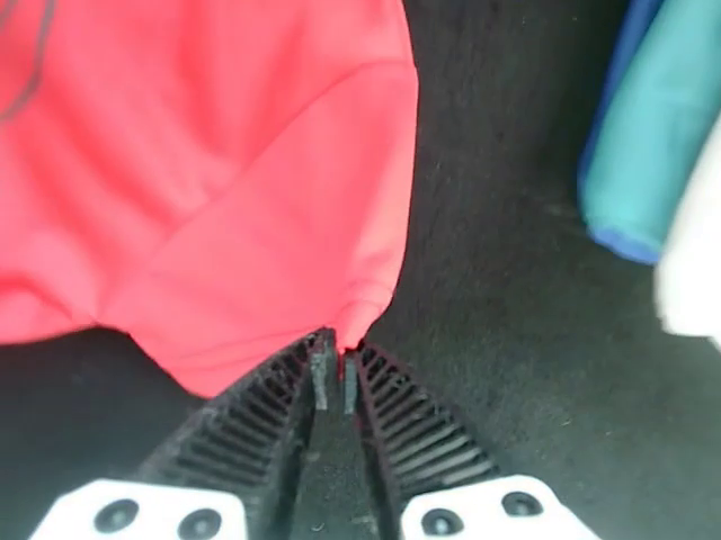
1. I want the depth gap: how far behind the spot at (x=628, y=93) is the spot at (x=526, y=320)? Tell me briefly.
It's 4.1 centimetres deeper.
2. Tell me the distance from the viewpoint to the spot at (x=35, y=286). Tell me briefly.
I'd say 19.6 centimetres.
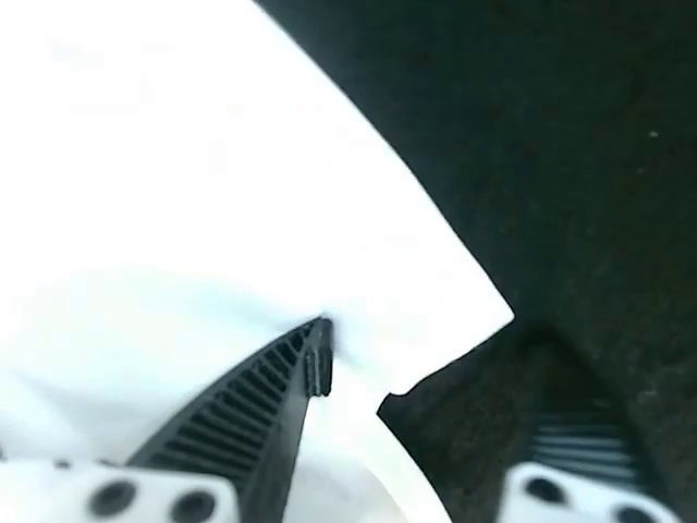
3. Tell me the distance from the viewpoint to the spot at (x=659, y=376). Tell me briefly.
I'd say 12.8 centimetres.
